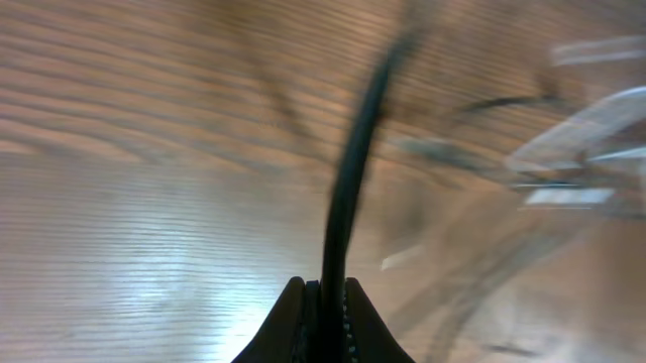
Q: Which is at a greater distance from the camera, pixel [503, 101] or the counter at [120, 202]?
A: pixel [503, 101]
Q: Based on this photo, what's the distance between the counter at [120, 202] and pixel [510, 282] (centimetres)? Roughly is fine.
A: 39
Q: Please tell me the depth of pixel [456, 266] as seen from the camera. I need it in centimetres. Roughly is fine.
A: 34
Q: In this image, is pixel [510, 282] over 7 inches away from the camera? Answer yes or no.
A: yes
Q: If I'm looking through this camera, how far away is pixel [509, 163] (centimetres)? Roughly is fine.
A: 34
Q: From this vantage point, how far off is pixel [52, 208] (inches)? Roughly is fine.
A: 8
